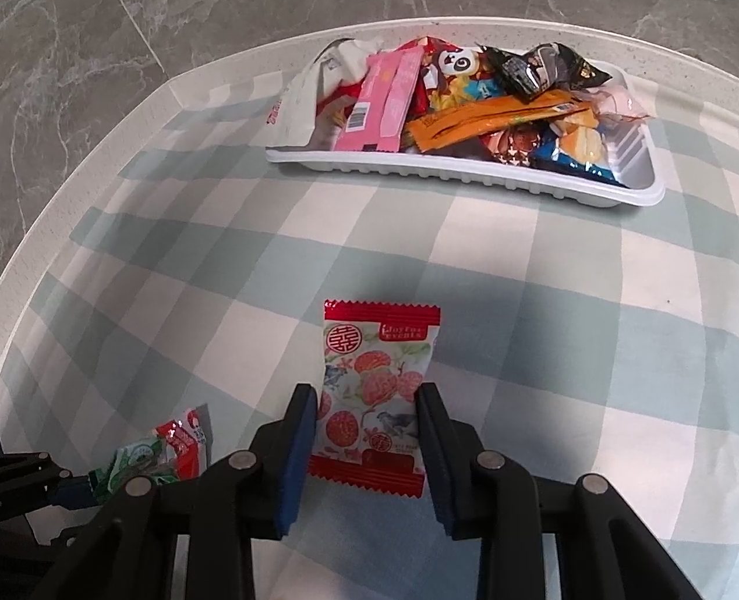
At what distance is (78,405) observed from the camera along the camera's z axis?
0.194 m

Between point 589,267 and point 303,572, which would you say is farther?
point 589,267

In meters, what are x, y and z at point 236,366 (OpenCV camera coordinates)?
(-0.069, 0.035, 0.176)

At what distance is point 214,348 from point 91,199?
0.380 m

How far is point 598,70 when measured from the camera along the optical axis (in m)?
0.204

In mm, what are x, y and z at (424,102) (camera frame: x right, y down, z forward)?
(36, -129, 206)

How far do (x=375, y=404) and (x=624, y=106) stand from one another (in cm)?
21.6

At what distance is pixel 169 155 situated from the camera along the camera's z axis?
35.0 centimetres

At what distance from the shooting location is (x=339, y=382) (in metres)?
0.119

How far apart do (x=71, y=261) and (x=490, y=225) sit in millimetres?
426

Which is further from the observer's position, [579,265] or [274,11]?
[274,11]

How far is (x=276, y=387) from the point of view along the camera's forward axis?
0.164 metres

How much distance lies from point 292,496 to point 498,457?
0.051m

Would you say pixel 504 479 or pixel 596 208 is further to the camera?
pixel 596 208

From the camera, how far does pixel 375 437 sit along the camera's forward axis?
11.0 cm

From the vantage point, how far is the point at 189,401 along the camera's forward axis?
0.567ft

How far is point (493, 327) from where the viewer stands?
0.152 m

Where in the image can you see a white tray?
[479,178]
